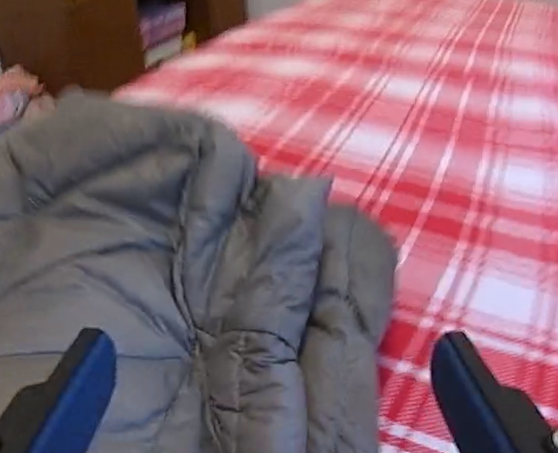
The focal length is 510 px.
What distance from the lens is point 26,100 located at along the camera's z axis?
5.269 ft

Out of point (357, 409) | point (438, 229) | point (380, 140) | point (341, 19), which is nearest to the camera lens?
point (357, 409)

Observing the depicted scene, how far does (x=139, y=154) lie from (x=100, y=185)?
0.102 feet

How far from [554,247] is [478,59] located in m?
0.414

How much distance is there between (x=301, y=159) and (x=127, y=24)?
1.564 metres

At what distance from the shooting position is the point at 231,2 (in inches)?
88.12

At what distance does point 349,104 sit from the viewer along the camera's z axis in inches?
21.53

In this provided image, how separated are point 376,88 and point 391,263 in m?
0.357

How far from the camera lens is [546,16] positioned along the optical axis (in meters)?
0.877

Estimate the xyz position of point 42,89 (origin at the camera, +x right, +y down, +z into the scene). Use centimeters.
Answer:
(-87.3, -49.9, 169.1)

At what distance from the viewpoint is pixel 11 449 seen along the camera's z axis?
70 millimetres

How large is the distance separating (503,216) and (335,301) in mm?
189

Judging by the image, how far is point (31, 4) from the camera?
153.5 cm

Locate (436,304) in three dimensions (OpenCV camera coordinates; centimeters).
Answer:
(9.7, 4.8, 30.0)

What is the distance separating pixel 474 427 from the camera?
0.087m

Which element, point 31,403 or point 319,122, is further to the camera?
point 319,122

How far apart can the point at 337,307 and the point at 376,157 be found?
23.1 cm

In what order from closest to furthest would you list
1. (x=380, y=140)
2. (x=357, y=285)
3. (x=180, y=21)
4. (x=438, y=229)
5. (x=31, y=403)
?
(x=31, y=403) < (x=357, y=285) < (x=438, y=229) < (x=380, y=140) < (x=180, y=21)

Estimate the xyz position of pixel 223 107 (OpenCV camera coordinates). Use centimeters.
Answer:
(-6.2, -13.2, 55.6)

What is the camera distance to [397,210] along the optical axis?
38.2 centimetres

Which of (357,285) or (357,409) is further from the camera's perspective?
(357,285)

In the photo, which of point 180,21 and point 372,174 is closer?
point 372,174

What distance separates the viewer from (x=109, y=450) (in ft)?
0.622
